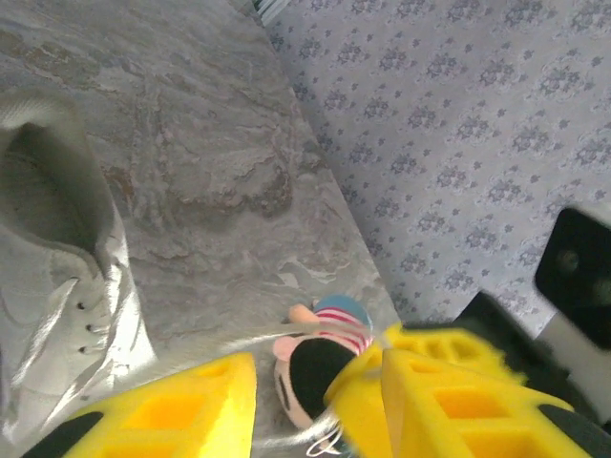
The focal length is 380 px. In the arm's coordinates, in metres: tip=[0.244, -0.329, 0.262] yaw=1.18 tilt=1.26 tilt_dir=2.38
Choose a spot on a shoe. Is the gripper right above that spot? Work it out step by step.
Shoe: pixel (73, 331)
Going straight down, the gripper lands at: (29, 442)
Gap right in the picture ≈ -0.014 m (as if seen from straight overhead; perspective puts the point's pixel right of the landing spot)
Gap up in the picture ≈ 0.045 m
Picture right, in the arm's axes = (cos(yaw), sin(yaw)) = (cos(1.18), sin(1.18)) = (0.381, 0.925)
Picture up, in the arm's axes = (-sin(yaw), cos(yaw)) = (-0.925, 0.381)
Move = gap right × picture right + gap up × picture up = -0.014 × (0.381, 0.925) + 0.045 × (-0.925, 0.381) = (-0.047, 0.004) m
Target = tip + move = (0.244, -0.329) + (-0.047, 0.004) = (0.197, -0.325) m
Length of the move = √((-0.047)² + 0.004²) = 0.047 m
Lined up (within 0.02 m)? 0.047 ≥ 0.02, so no
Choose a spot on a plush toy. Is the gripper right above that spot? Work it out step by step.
Plush toy: pixel (310, 360)
Going straight down, the gripper lands at: (29, 442)
Gap right in the picture ≈ 0.194 m
Gap up in the picture ≈ 0.085 m
Picture right, in the arm's axes = (cos(yaw), sin(yaw)) = (cos(1.18), sin(1.18)) = (0.381, 0.925)
Picture up, in the arm's axes = (-sin(yaw), cos(yaw)) = (-0.925, 0.381)
Move = gap right × picture right + gap up × picture up = 0.194 × (0.381, 0.925) + 0.085 × (-0.925, 0.381) = (-0.005, 0.212) m
Target = tip + move = (0.244, -0.329) + (-0.005, 0.212) = (0.239, -0.117) m
Length of the move = √((-0.005)² + 0.212²) = 0.212 m
Lined up (within 0.02 m)? 0.212 ≥ 0.02, so no
